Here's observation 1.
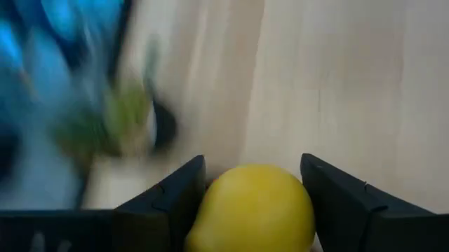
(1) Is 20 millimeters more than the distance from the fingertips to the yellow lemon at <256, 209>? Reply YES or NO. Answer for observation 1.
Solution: NO
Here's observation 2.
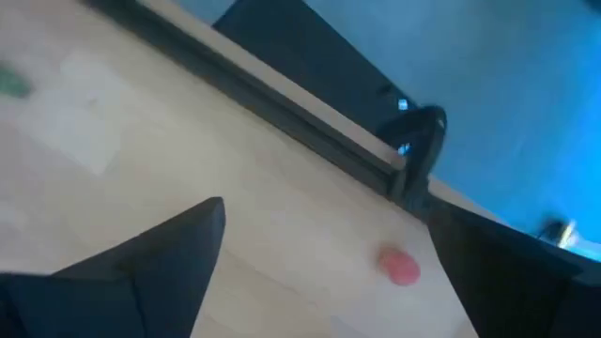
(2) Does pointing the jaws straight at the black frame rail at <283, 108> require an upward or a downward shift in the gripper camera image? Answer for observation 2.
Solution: Up
